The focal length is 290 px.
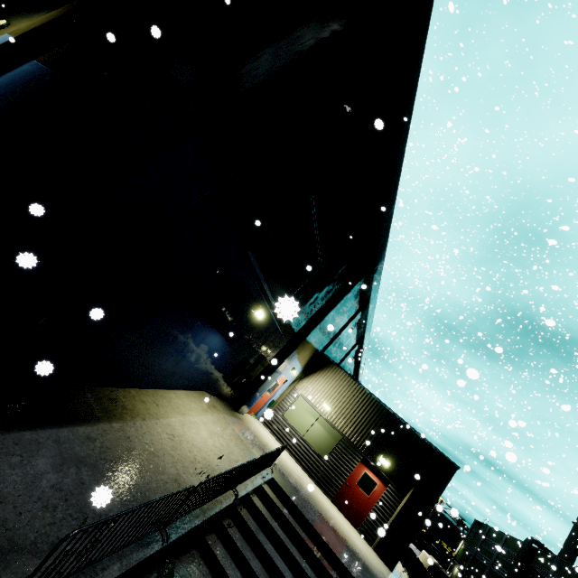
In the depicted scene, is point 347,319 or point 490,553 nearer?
point 347,319

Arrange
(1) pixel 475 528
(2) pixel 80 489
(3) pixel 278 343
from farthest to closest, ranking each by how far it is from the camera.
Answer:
1. (1) pixel 475 528
2. (3) pixel 278 343
3. (2) pixel 80 489

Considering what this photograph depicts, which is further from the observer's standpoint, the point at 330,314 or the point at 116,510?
the point at 330,314

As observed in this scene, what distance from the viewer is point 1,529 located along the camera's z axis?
3271 millimetres

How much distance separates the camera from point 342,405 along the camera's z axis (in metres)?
15.2

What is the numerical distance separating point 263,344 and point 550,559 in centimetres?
6470

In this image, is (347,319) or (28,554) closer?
(28,554)

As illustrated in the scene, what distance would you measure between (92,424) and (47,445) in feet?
3.15

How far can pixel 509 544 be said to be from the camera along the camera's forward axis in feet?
176

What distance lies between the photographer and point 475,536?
214 feet

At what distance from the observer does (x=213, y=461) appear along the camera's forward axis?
7062mm

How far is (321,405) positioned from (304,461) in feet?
9.01

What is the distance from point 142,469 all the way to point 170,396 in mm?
2945

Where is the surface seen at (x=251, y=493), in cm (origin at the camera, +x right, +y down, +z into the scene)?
(-96, 526, 744)

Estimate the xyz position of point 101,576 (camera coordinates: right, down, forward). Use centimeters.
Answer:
(-230, 353, 355)

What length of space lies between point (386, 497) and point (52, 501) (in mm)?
13550

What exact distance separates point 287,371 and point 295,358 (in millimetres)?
808

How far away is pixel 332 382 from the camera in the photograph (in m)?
15.9

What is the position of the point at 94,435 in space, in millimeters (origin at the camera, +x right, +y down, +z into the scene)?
(-3530, 2662, 5242)

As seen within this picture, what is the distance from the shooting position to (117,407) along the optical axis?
630cm

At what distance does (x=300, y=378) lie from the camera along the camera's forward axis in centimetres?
1612

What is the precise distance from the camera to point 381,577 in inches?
371

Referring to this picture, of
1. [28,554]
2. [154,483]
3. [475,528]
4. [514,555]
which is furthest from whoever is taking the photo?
[475,528]
